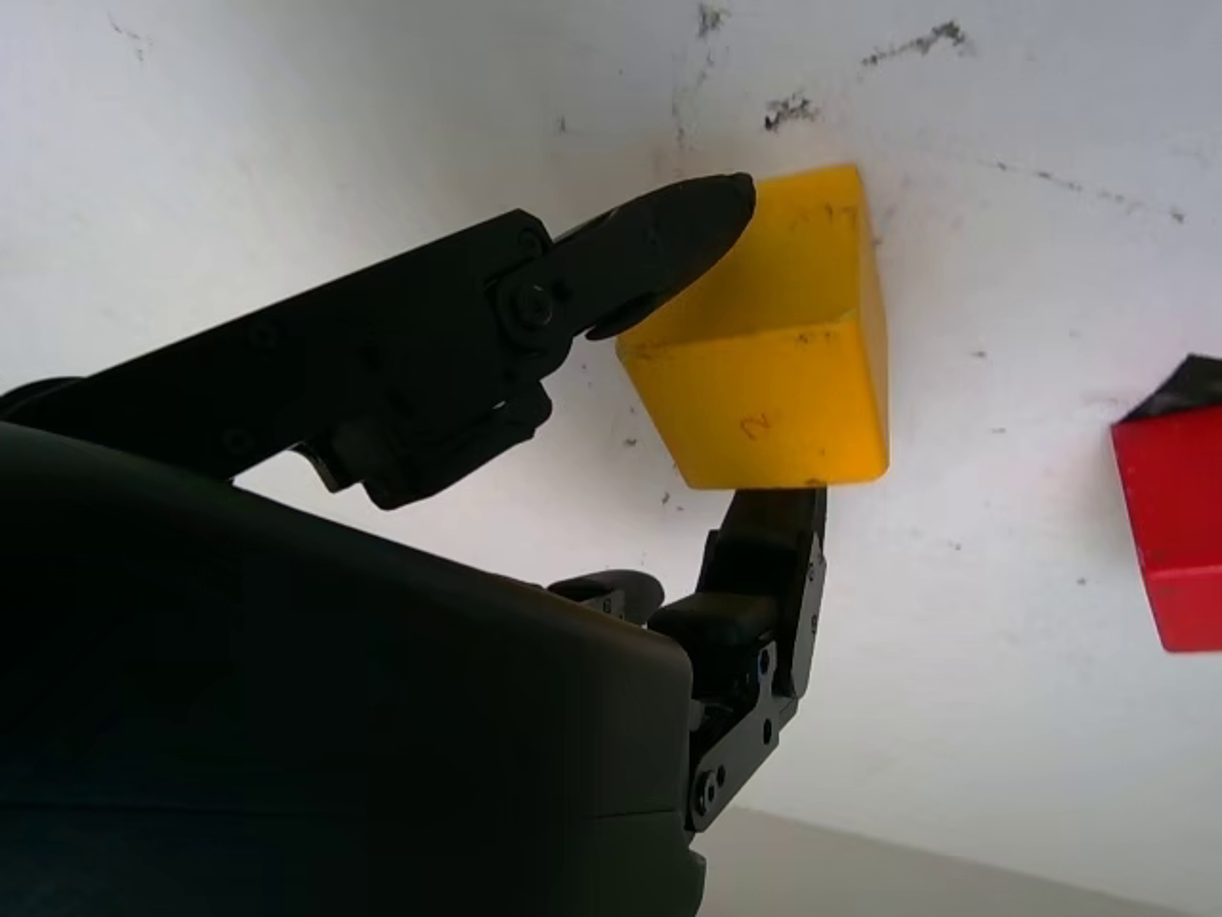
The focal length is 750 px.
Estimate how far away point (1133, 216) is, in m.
0.15
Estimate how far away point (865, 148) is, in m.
0.15
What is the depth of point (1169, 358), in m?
0.18
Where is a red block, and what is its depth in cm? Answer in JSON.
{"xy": [1169, 457], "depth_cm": 18.5}
